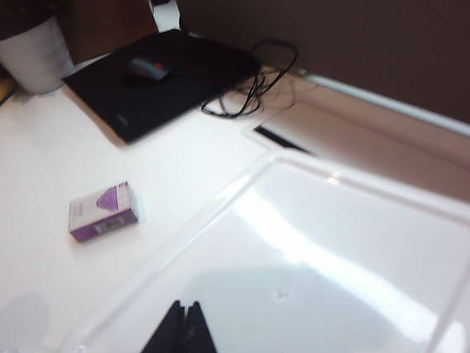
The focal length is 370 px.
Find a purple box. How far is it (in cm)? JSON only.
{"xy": [105, 211], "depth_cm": 43.9}
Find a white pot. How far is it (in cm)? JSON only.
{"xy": [35, 55], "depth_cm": 79.8}
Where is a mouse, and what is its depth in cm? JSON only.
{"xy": [140, 66], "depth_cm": 70.8}
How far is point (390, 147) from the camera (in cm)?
44.6
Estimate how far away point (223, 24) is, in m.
0.71
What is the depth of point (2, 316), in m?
0.39
